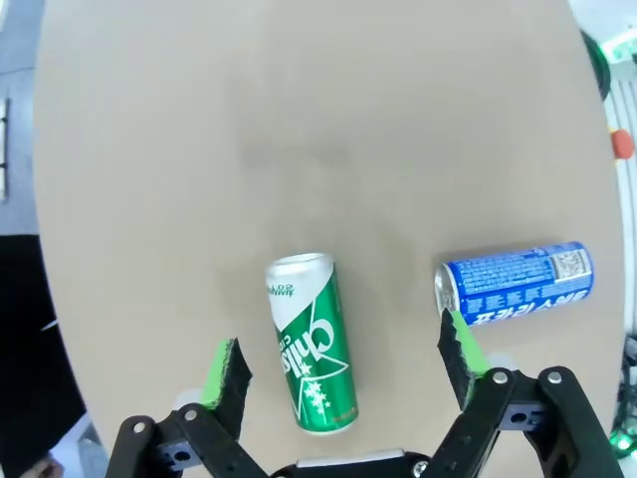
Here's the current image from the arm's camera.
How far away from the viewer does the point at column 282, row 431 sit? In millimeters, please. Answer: The point at column 282, row 431 sits about 303 millimeters away.
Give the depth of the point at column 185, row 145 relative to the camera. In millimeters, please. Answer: Around 286 millimeters.
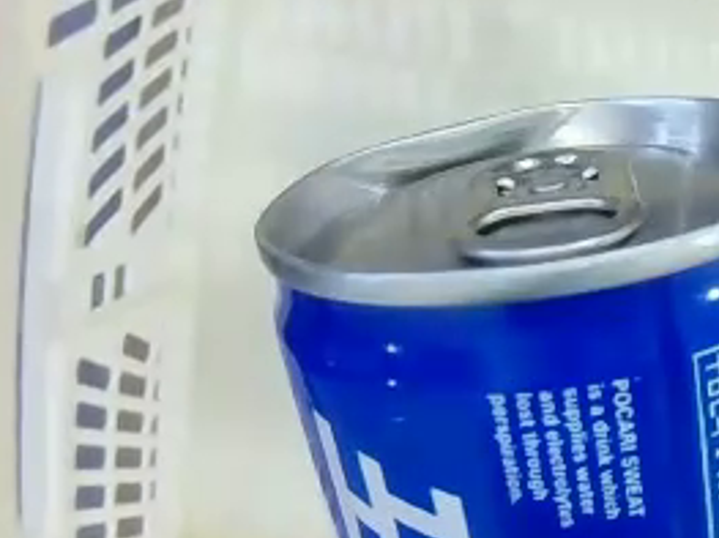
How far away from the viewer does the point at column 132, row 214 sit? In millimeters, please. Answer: The point at column 132, row 214 sits about 293 millimeters away.
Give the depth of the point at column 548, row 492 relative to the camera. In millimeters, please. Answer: Around 80 millimeters.
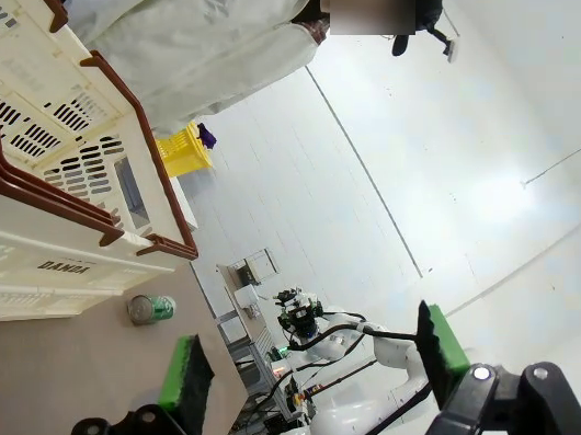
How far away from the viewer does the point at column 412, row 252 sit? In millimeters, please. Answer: The point at column 412, row 252 sits about 4306 millimeters away.
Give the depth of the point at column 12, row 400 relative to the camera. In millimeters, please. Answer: Around 290 millimeters.
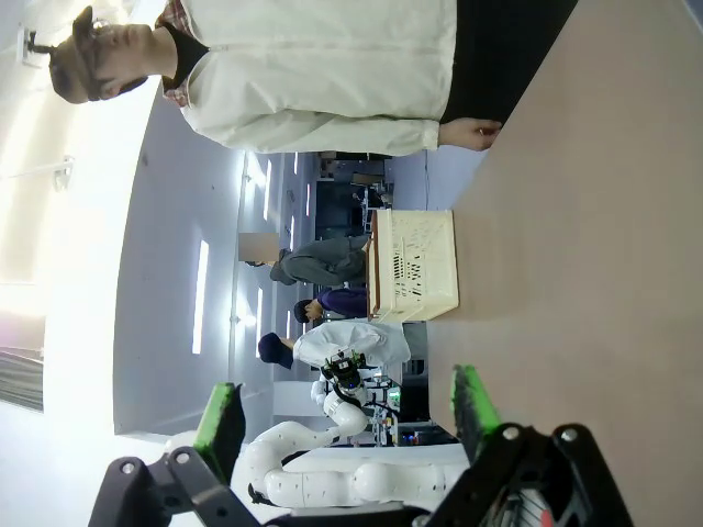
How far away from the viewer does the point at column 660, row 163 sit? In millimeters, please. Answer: The point at column 660, row 163 sits about 262 millimeters away.
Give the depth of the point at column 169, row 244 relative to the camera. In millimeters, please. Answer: Around 2959 millimeters.
